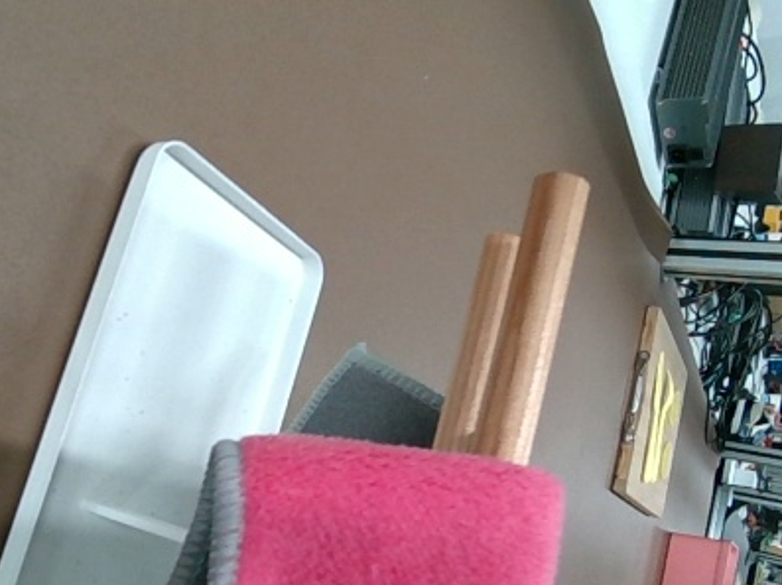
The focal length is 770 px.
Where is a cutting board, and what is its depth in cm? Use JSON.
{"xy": [654, 400], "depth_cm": 98.0}
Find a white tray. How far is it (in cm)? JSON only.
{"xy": [182, 363], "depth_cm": 27.6}
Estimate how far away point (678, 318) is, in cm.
114.4
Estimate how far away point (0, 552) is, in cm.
22.4
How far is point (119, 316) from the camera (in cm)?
24.9
